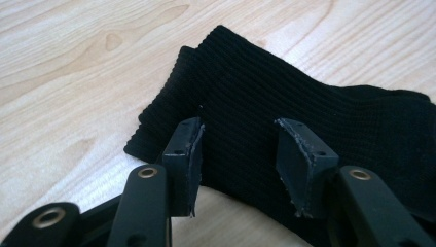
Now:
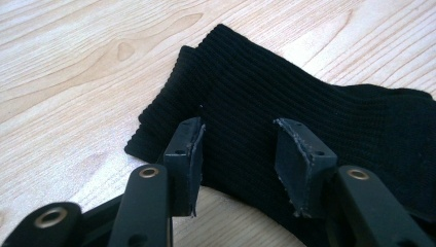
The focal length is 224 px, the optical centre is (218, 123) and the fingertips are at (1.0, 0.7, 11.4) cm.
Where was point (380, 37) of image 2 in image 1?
[360, 26]
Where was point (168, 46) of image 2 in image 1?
[155, 37]
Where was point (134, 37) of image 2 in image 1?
[122, 28]
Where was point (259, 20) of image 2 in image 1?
[244, 10]
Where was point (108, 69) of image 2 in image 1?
[96, 59]
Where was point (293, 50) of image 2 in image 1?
[276, 39]
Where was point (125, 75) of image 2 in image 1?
[113, 65]
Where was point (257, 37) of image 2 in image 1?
[242, 27]
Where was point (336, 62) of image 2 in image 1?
[317, 50]
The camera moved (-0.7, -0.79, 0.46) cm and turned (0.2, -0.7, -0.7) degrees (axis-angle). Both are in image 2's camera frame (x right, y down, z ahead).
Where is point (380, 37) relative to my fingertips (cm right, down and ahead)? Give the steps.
In image 1: (360, 26)
Lens distortion: small
Corrected for the turn = (360, 26) rotated by (-0.2, 0.7, 0.7) degrees = (365, 28)
Parallax in x = 365 − 380 = -15 px
Pixels from centre = 365 − 218 = 147 px
Depth = (focal length × move right − pixels from centre × move ahead) / parallax = (224 × (-0.7) − 147 × 0.46) / (-15) = (-156.8 − 67.62) / (-15) = -224.42 / (-15) = 15.0 cm
Right of the camera ≈ 11.0 cm
Down from the camera ≈ -5.8 cm
From the fingertips = (right, down, depth) − fingertips = (11.0, -5.8, 15.0) − (1.0, 0.7, 11.4) = (10.0, -6.5, 3.6) cm
Would the fingertips close on that exact spot? no
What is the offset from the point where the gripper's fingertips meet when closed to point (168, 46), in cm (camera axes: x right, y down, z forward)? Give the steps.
In image 1: (155, 37)
Lens distortion: small
Corrected for the turn = (155, 37) rotated by (-0.2, 0.7, 0.7) degrees = (159, 37)
Parallax in x = 159 − 168 = -9 px, too small to triangulate
Depth ≈ 14.4 cm
Right of the camera = (x − centre x) × depth / focal length = (168 − 218) × 14.4 / 224 = -3.2 cm
Down from the camera = (y − centre y) × depth / focal length = (46 − 123) × 14.4 / 224 = -5.0 cm
From the fingertips = (right, down, depth) − fingertips = (-3.2, -5.0, 14.4) − (1.0, 0.7, 11.4) = (-4.2, -5.7, 3.0) cm
Would the fingertips close on that exact spot? no
